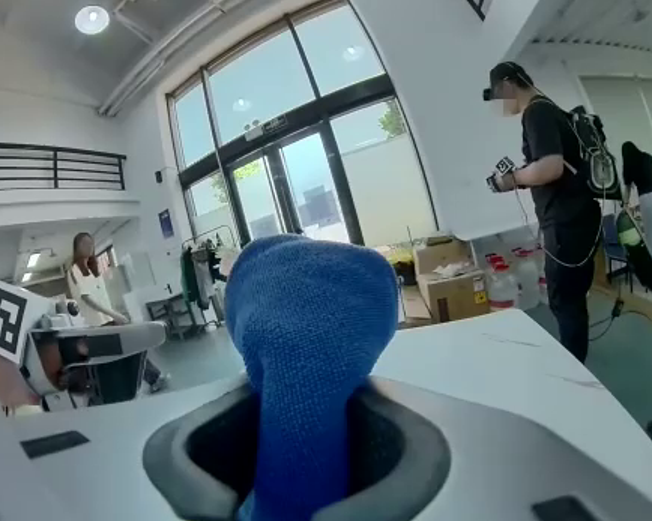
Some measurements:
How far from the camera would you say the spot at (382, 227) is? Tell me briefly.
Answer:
Seen from the camera, the spot at (382, 227) lies at a depth of 268 cm.
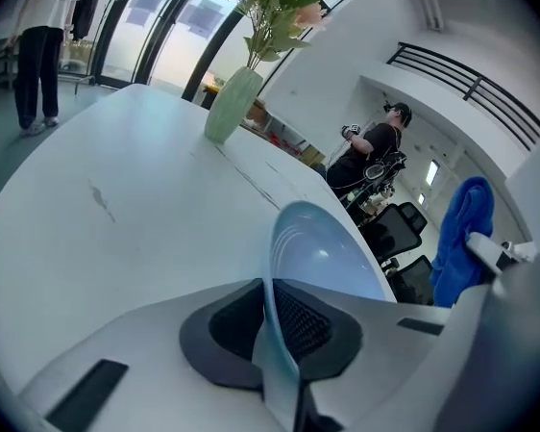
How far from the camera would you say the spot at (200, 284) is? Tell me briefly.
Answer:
Seen from the camera, the spot at (200, 284) lies at a depth of 9 cm.
